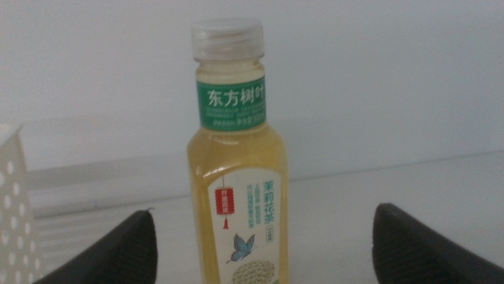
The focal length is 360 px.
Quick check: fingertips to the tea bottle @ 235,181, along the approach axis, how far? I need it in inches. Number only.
3.4
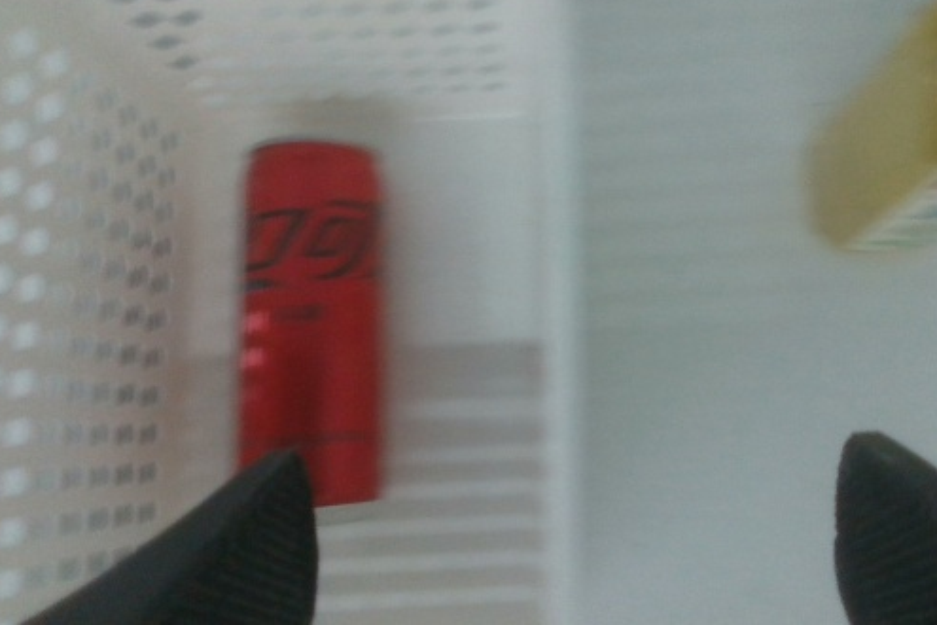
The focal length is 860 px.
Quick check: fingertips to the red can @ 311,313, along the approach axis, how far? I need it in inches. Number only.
6.9
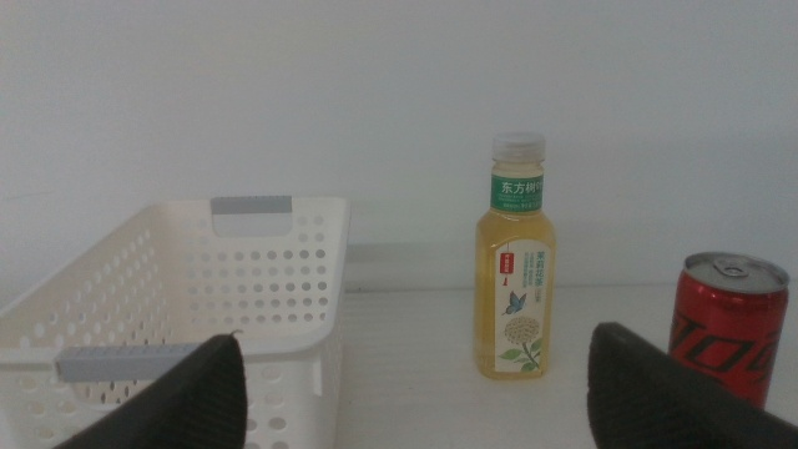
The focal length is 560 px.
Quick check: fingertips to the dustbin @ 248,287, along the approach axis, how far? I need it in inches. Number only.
14.6
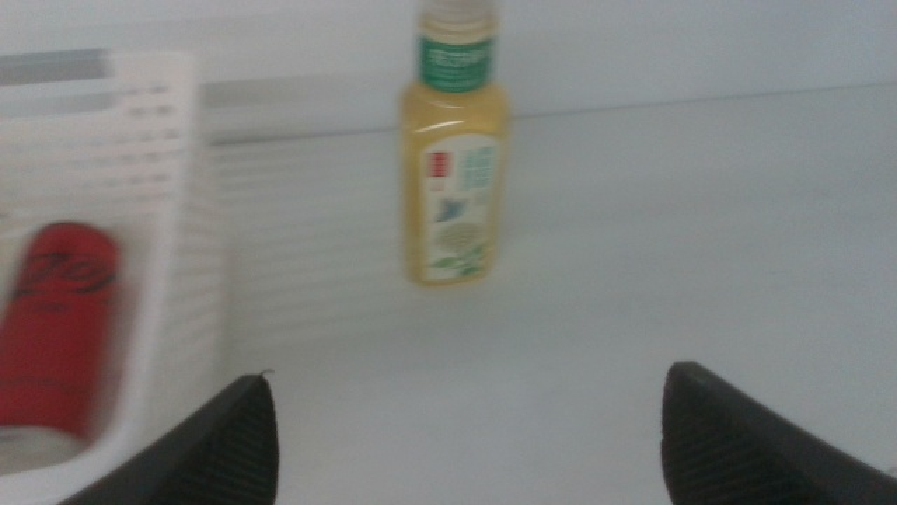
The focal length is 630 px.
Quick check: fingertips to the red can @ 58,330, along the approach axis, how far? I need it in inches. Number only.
7.2
